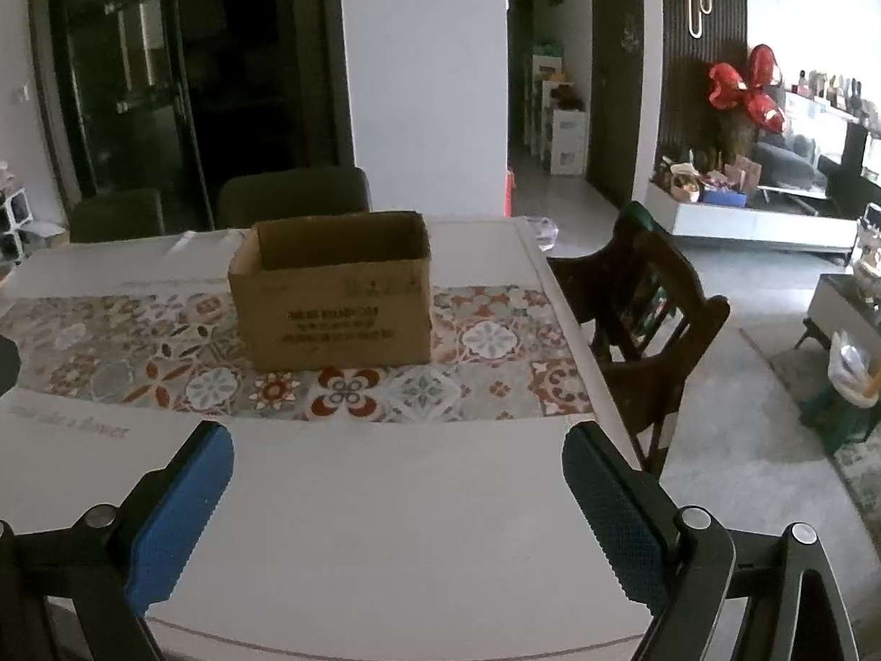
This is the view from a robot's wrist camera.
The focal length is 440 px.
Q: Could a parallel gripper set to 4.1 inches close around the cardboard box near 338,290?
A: No
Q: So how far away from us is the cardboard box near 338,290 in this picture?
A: 18.9 inches
